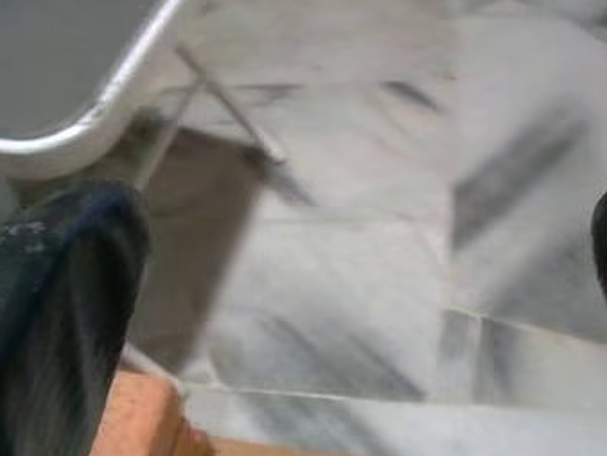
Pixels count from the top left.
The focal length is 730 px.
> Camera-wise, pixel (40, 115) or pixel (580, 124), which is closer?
Pixel (40, 115).
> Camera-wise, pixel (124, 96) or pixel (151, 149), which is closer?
Pixel (124, 96).
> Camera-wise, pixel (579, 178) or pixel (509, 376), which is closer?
Pixel (509, 376).
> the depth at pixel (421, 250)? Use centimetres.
Around 100.5 centimeters.
